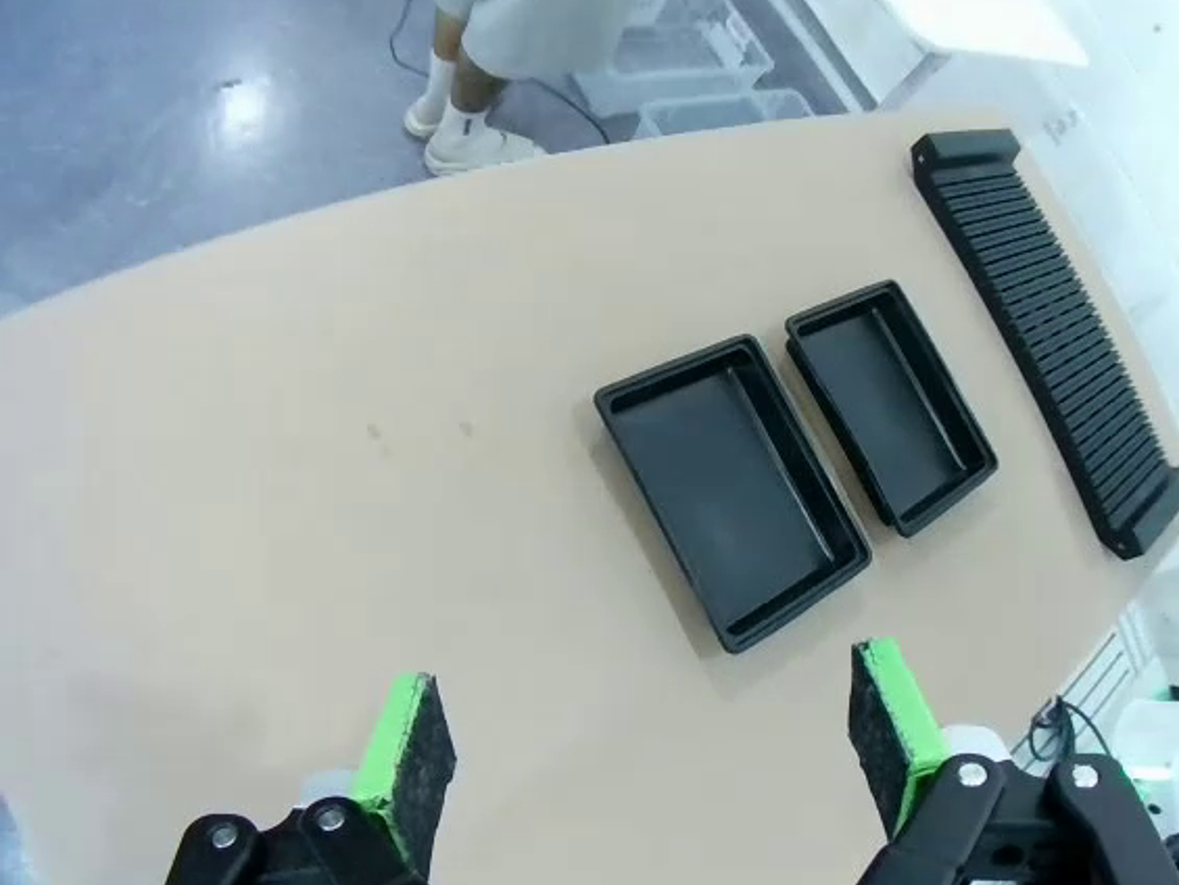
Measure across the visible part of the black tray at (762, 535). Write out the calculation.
Real size ≈ 18.8 cm
Edges: (671, 364), (803, 610)
Apparent size = √((803 - 671)² + (610 - 364)²) = 279 px
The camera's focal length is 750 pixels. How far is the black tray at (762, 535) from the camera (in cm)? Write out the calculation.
Depth = focal length × real size / apparent size = 750 × 18.8 / 279 = 50.5 cm
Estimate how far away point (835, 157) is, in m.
0.689
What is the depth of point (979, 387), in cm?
66.8
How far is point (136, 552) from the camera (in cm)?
35.8
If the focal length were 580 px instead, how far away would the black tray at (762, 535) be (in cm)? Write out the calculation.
Depth = focal length × real size / apparent size = 580 × 18.8 / 279 = 39.1 cm
